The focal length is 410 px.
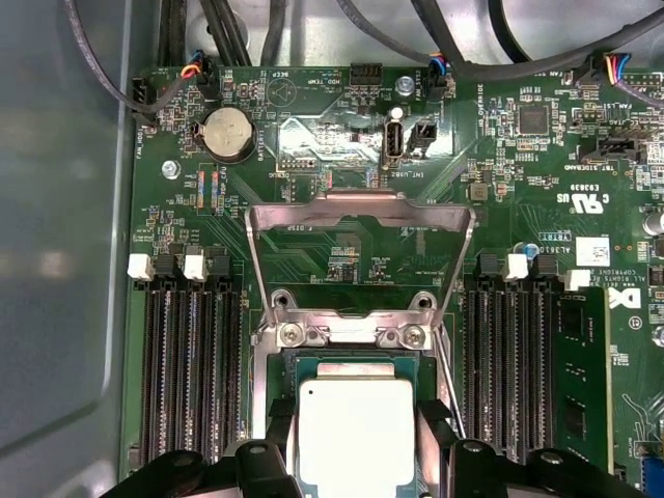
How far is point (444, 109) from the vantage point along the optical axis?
0.166 m

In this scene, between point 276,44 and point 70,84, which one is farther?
point 276,44

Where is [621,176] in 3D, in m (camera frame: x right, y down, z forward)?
(0.116, -0.031, 0.162)

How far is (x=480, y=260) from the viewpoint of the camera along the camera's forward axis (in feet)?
0.473

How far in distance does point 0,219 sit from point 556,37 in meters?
0.219

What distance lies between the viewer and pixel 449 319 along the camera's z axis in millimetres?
159

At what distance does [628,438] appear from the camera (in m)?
0.155

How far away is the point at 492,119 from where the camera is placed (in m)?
0.165

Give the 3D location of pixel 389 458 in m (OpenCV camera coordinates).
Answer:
(0.021, 0.073, 0.147)

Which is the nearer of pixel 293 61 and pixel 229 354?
pixel 229 354

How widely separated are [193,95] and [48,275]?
0.294 feet

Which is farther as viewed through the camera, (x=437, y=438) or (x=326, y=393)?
(x=326, y=393)

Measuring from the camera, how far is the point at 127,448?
0.159 m

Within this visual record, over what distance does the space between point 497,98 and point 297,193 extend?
9.0cm

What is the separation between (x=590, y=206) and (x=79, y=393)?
0.202 m

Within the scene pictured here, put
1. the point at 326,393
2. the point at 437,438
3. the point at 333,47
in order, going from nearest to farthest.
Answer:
the point at 437,438
the point at 326,393
the point at 333,47

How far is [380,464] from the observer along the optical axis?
0.147m

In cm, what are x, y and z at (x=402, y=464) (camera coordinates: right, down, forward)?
(2.5, 7.5, 14.7)

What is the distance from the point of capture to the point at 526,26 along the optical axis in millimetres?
181

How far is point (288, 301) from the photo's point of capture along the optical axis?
16.1 cm

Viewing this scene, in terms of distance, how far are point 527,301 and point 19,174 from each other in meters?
0.172

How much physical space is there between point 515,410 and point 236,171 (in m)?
0.143

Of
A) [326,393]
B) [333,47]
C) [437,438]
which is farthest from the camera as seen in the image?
[333,47]
